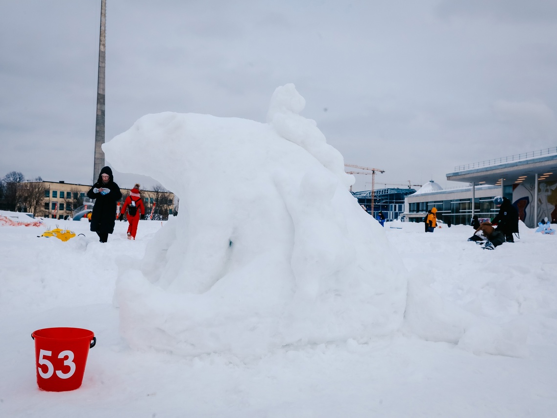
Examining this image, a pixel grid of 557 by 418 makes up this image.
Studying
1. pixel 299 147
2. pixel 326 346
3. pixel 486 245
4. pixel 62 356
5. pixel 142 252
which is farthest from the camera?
pixel 486 245

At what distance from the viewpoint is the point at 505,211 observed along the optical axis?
39.9 feet

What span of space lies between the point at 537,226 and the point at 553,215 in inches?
97.7

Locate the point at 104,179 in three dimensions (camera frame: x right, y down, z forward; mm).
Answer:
(-4120, -709, 8834)

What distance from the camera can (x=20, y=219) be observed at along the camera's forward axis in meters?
16.0

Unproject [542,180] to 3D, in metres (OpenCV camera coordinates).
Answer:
(22.55, -2.47, 31.47)

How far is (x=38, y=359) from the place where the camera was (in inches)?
85.2

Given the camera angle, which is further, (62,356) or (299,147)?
(299,147)

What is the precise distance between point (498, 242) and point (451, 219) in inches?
1361

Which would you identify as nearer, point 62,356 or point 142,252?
point 62,356

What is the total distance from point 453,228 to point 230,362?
2315 centimetres

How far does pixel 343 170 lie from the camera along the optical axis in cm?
370

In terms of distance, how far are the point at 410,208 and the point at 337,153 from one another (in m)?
49.3

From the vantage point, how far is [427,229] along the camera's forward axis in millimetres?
18590

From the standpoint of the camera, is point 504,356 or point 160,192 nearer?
point 504,356

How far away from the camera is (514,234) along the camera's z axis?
1582cm

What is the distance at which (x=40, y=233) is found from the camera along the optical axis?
10.3 metres

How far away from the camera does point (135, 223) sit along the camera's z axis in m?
10.00

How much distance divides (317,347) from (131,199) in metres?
8.41

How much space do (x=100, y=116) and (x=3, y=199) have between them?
62.4ft

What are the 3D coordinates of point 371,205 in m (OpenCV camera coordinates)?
(18.94, -0.81, 75.65)

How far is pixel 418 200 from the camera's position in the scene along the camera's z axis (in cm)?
4824

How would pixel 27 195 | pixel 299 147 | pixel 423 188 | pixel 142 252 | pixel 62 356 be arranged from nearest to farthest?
pixel 62 356
pixel 299 147
pixel 142 252
pixel 27 195
pixel 423 188
